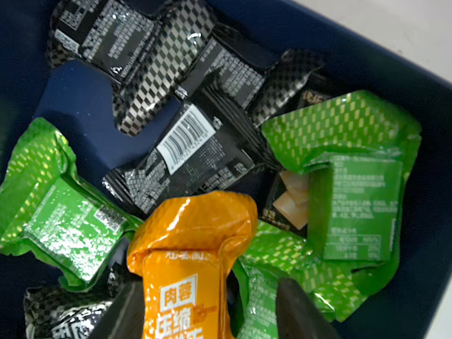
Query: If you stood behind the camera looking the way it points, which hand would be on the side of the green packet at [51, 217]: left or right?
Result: Left.
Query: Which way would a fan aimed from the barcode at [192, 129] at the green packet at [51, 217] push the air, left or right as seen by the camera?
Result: Left.
